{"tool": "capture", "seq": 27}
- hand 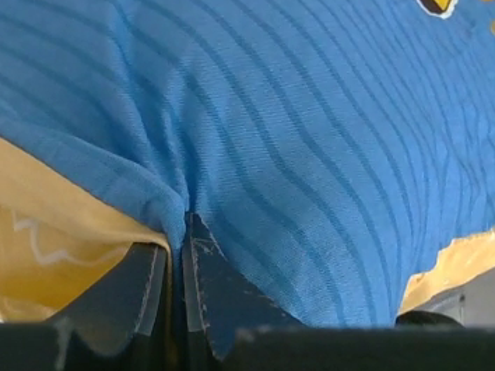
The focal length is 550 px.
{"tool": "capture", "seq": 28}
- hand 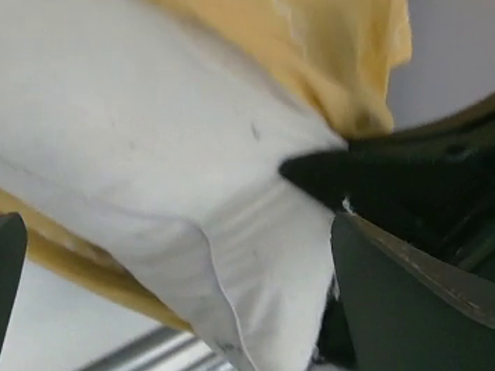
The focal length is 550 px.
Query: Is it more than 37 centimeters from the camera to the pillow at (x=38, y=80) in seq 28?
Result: Nope.
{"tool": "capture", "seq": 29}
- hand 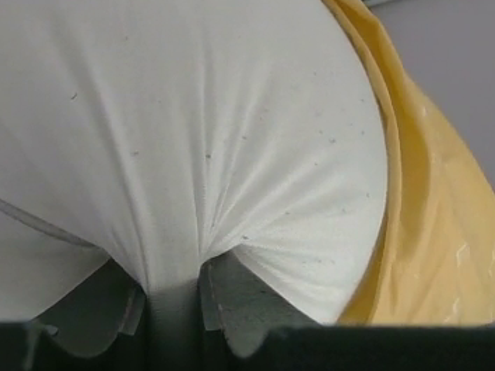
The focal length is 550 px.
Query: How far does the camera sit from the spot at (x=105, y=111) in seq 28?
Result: That's 23.4 centimeters.
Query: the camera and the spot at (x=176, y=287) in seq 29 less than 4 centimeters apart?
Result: Nope.
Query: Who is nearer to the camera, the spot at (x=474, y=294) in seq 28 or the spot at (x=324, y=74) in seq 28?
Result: The spot at (x=474, y=294) in seq 28 is the nearer one.
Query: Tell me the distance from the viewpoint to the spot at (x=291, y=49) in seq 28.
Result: It's 26.4 centimeters away.
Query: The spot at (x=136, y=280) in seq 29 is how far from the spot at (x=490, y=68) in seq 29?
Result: Estimated: 100.2 centimeters.
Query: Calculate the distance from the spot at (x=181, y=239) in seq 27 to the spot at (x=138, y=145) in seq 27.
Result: Roughly 4.7 centimeters in a straight line.
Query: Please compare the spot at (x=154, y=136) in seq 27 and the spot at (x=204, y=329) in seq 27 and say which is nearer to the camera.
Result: The nearer one is the spot at (x=204, y=329) in seq 27.
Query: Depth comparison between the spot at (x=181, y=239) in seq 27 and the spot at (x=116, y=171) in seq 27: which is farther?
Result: Probably the spot at (x=116, y=171) in seq 27.
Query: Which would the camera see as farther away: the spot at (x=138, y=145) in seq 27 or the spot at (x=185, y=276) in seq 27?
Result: It's the spot at (x=138, y=145) in seq 27.
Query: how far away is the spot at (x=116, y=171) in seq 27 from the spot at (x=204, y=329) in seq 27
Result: Close to 7.6 centimeters.
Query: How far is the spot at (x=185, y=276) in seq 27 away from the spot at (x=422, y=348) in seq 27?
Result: I'd say 6.8 centimeters.
